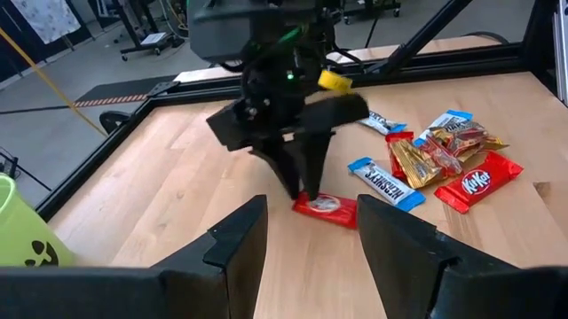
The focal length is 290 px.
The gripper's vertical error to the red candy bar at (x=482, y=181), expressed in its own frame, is 70 millimetres down.
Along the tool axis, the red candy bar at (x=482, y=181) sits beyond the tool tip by 189 millimetres.
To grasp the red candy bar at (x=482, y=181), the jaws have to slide right.
